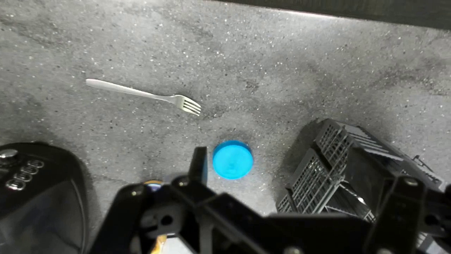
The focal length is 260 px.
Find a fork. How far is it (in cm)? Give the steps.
Position in the image: (180, 101)
Opposite edges: (92, 79), (201, 108)
Size in pixels = √((201 − 92)² + (108 − 79)²) = 113 px
Physical size ≈ 17.4 cm
Depth = focal length × physical size / size in pixels = 260 × 17.4 / 113 = 40.0 cm
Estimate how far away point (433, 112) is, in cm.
46.5
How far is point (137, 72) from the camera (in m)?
0.403
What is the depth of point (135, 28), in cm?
37.7
